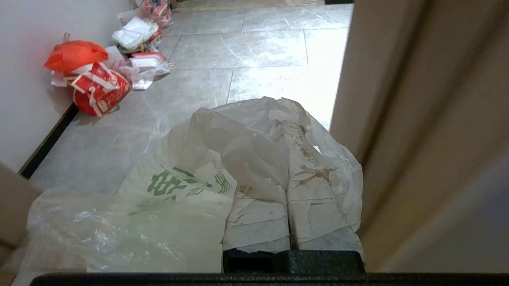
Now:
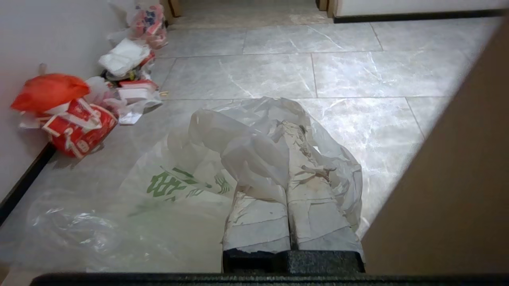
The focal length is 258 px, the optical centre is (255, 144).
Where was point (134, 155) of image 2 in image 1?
[148, 113]
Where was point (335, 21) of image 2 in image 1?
[326, 3]
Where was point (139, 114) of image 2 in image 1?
[150, 81]
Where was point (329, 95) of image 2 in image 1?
[320, 63]
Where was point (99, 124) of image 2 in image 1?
[117, 86]
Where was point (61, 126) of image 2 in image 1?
[86, 84]
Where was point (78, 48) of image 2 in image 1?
[94, 23]
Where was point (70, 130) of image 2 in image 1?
[93, 88]
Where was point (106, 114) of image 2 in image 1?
[122, 79]
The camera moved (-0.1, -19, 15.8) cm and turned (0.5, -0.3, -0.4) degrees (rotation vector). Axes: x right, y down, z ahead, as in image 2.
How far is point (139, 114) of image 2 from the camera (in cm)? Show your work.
In image 1: (150, 81)
Lens distortion: small
Without the rotation = (150, 81) rotated by (-0.5, 0.3, 0.4) degrees = (152, 83)
Parallax in y = 83 - 114 = -31 px
Pixels from centre = 83 - 144 = -61 px
Depth = (focal length · move down - pixels from centre · move ahead) / parallax = (258 · (-19) - (-61) · 15.8) / (-31) = (-4902 - (-963.8)) / (-31) = -3938.2 / (-31) = 127.0 cm
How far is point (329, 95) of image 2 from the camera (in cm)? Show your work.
In image 1: (320, 63)
Lens distortion: small
Without the rotation = (320, 63) rotated by (-0.5, 0.3, 0.4) degrees = (322, 66)
Parallax in y = 66 - 95 = -29 px
Pixels from centre = 66 - 144 = -78 px
Depth = (focal length · move down - pixels from centre · move ahead) / parallax = (258 · (-19) - (-78) · 15.8) / (-29) = (-4902 - (-1232.4)) / (-29) = -3669.6 / (-29) = 126.5 cm
